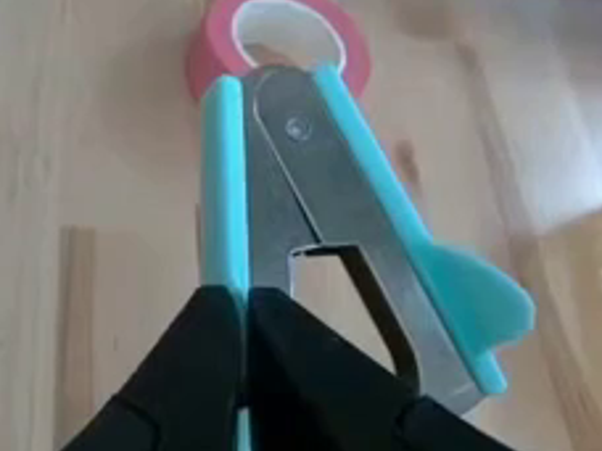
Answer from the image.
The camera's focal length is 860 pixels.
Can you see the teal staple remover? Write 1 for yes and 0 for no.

1

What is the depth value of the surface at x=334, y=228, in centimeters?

12.4 centimeters

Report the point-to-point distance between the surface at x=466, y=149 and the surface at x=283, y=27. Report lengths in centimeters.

8.5 centimeters

